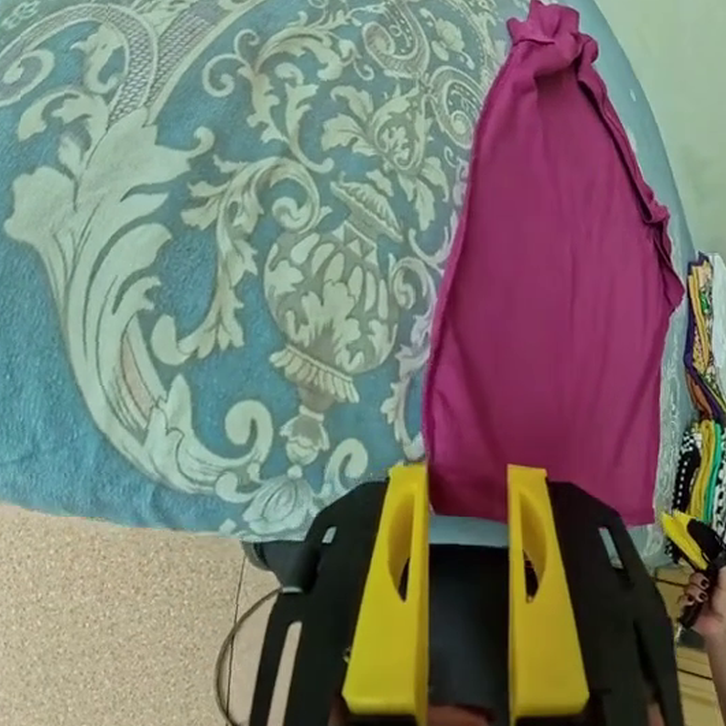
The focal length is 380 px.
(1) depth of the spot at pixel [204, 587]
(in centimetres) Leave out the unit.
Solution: 93.8
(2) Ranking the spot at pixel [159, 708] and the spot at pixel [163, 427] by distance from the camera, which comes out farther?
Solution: spot at pixel [159, 708]
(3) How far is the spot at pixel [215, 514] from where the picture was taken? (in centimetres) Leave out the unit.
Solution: 23.6
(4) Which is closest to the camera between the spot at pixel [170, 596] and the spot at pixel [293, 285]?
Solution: spot at pixel [293, 285]
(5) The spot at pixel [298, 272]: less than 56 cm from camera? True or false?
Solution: true
